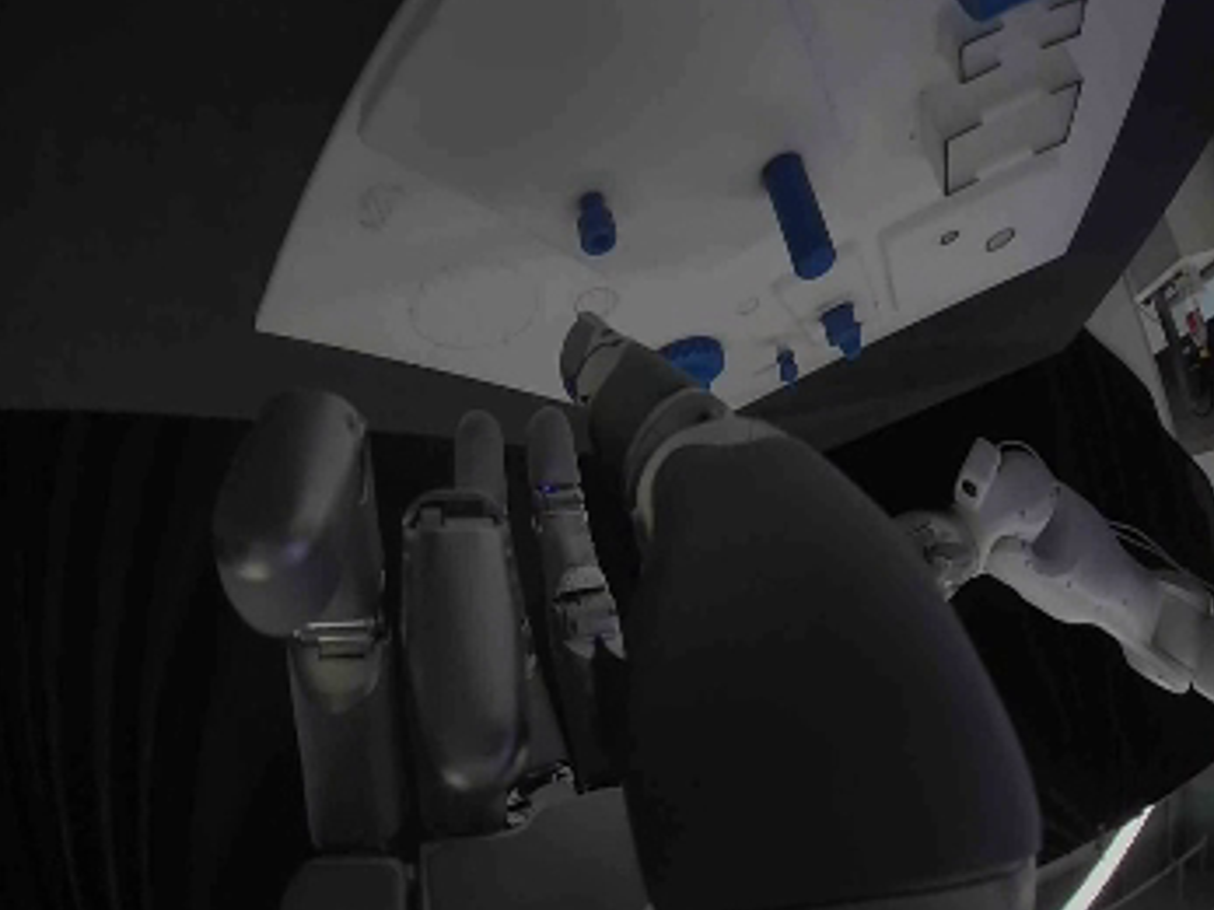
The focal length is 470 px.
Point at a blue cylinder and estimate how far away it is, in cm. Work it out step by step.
Position in the image: (785, 176)
Endpoints: (778, 155), (819, 274)
Size in pixels = sqrt((819 - 778)**2 + (274 - 155)**2) = 126 px
Actual size ~ 4.0 cm
Distance = focal length * actual size / size in pixels = 470 * 4.0 / 126 = 14.9 cm
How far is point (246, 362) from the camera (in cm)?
17.5
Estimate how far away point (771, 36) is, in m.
0.108
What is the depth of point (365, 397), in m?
0.244
